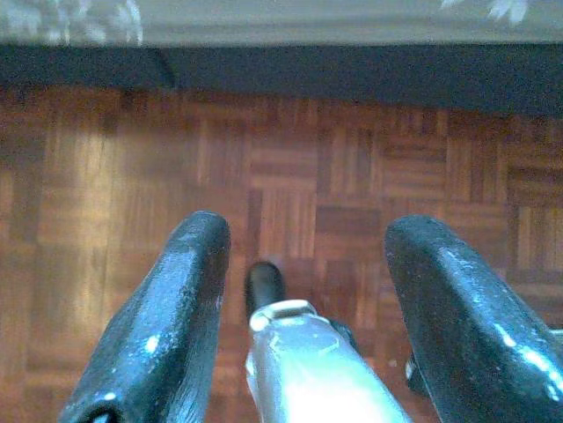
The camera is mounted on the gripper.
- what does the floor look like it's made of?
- It looks like wood.
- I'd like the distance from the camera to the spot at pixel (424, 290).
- 8.0 cm
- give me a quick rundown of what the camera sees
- Two shiny black gripper fingers reach in from the bottom, with a silvery-white object between them. Below is a brown parquet floor, and a dark band with light patterned fabric above it runs along the top. The view is a bit blurry.
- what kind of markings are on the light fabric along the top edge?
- Pale leaf- or flower-like shapes
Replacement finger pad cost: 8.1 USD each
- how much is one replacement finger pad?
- 8.1 USD
